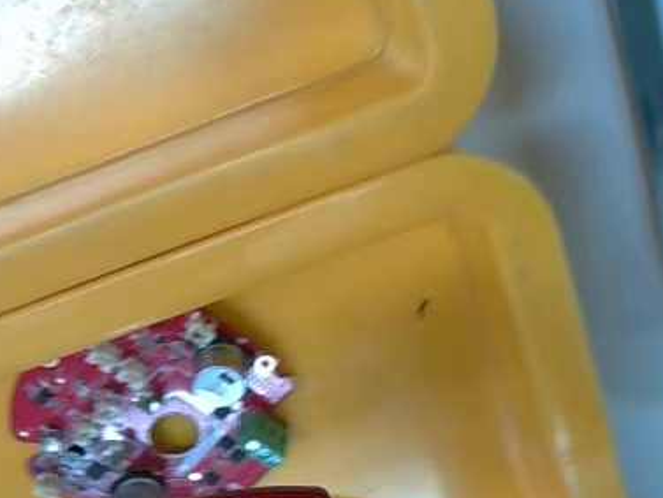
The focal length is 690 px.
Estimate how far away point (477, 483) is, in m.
0.268
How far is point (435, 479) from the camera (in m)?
0.266
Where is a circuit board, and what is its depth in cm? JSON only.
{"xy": [88, 423], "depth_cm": 23.3}
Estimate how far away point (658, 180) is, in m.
0.212
